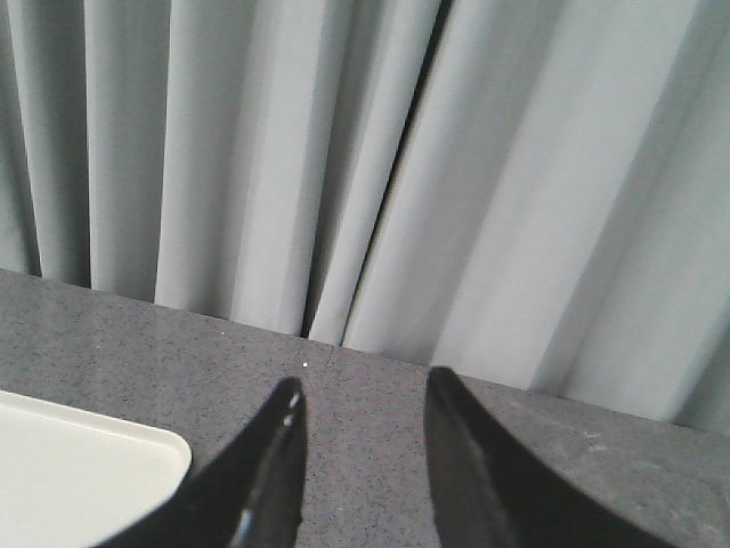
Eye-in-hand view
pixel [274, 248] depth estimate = 0.65 m
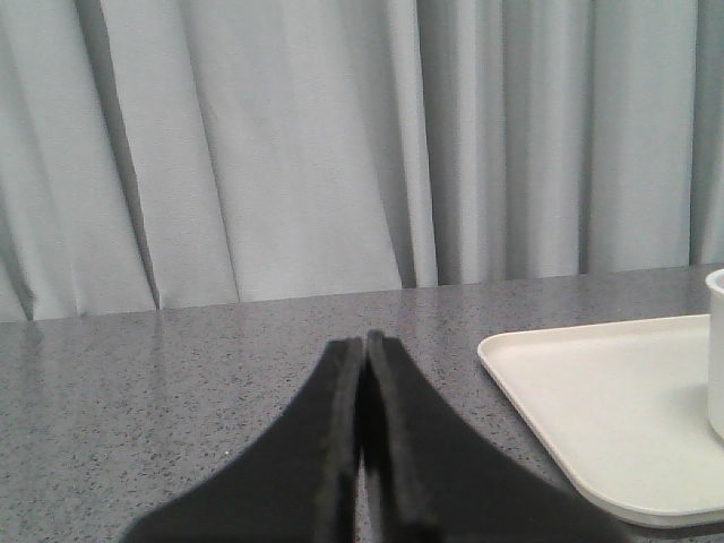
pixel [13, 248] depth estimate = 0.61 m
